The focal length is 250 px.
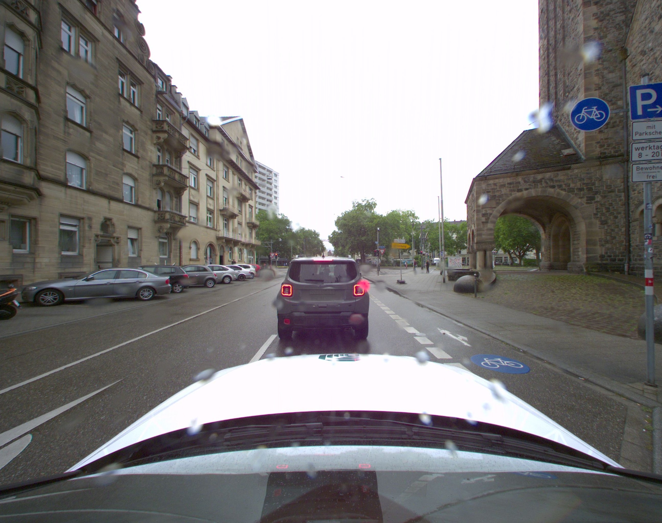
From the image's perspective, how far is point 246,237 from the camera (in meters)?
40.9

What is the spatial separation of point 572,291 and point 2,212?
23651 millimetres

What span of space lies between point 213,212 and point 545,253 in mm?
33535

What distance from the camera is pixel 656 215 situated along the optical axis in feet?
38.2

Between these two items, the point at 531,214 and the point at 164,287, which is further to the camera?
the point at 531,214

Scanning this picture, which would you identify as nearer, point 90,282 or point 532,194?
point 90,282

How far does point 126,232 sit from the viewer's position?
17207 millimetres

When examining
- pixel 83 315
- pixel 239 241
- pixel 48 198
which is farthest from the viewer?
pixel 239 241

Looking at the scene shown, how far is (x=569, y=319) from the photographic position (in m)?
6.15

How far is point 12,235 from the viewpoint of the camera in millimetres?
11083

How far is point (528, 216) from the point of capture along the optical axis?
66.7 ft

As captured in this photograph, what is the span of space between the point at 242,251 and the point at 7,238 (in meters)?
28.3

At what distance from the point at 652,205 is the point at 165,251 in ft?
104

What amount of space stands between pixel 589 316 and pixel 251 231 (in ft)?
145

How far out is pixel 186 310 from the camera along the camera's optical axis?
8601mm

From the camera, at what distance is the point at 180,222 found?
71.4 feet

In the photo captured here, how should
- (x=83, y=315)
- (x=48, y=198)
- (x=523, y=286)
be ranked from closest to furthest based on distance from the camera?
(x=83, y=315)
(x=523, y=286)
(x=48, y=198)

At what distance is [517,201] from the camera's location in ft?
52.5

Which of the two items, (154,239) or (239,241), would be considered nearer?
(154,239)

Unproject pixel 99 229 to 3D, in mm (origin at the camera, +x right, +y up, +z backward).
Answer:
(-14440, 1864, -15143)

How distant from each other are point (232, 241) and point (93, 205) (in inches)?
736

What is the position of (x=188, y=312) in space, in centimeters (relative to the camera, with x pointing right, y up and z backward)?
(-488, -171, -824)

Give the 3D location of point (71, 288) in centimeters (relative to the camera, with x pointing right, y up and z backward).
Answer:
(-996, -105, -934)
